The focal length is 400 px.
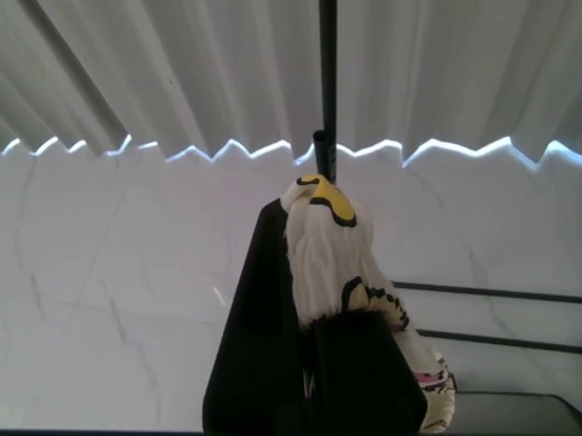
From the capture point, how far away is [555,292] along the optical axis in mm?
1188

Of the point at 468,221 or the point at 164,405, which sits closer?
the point at 164,405

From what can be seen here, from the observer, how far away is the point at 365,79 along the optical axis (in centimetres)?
126.3

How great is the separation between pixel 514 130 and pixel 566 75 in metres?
0.255

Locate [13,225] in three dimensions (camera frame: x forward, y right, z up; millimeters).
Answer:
(1534, -1158, -33)

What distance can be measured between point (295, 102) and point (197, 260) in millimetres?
651

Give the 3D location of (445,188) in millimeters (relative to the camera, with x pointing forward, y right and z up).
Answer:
(1409, 531, 102)

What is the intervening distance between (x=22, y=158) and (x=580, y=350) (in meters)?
2.196

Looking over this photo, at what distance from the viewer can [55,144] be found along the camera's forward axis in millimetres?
1718

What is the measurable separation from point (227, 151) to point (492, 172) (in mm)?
978

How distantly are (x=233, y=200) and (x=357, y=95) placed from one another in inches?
22.62

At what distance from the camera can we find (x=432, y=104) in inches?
52.25

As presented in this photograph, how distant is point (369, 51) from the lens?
1178mm

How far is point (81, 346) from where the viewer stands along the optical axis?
4.048 feet

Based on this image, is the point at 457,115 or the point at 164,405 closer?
the point at 164,405

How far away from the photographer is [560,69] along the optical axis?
115.8 centimetres

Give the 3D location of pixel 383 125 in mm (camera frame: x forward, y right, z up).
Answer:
(1435, 327, 330)

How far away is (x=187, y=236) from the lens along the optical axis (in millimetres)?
1421

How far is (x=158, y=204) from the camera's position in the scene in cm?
150.8

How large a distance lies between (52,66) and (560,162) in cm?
178.4

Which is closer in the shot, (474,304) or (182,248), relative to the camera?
(474,304)
